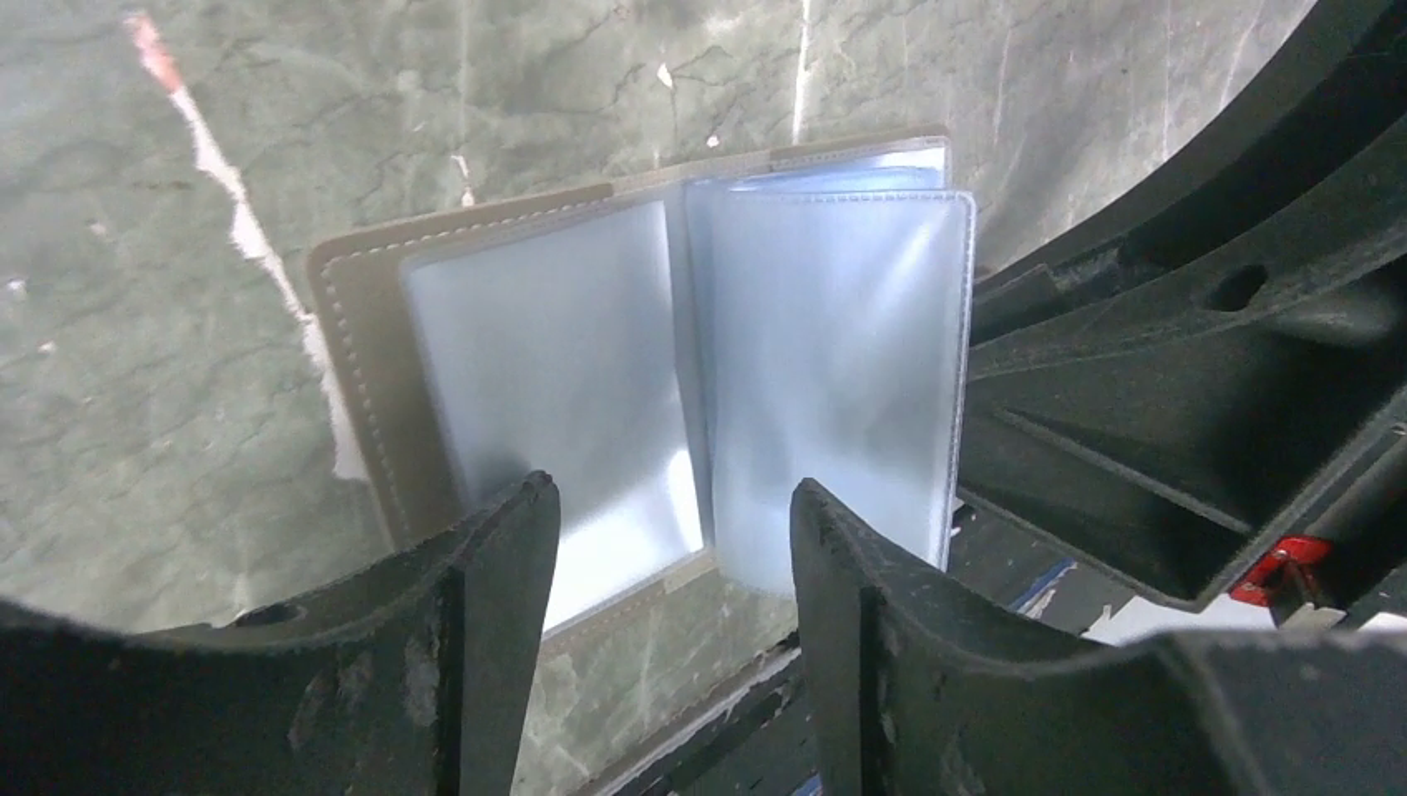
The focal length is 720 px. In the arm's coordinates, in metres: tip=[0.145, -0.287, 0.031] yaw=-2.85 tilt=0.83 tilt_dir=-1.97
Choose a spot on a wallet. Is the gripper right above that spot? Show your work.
Wallet: pixel (671, 335)
Spot straight below the gripper: (615, 451)
Offset right in the picture: about 0.015 m
Offset up in the picture: about 0.027 m
Picture right, in the arm's axes = (cos(yaw), sin(yaw)) = (cos(-2.85), sin(-2.85)) = (-0.958, -0.287)
Picture up, in the arm's axes = (-sin(yaw), cos(yaw)) = (0.287, -0.958)
Move = offset right * picture right + offset up * picture up = 0.015 * (-0.958, -0.287) + 0.027 * (0.287, -0.958) = (-0.007, -0.030) m
New position = tip + move = (0.145, -0.287) + (-0.007, -0.030) = (0.138, -0.317) m
Distance to move = sqrt((-0.007)^2 + (-0.030)^2) = 0.031 m
Lined up (within 0.02 m)? 0.031 >= 0.02, so no
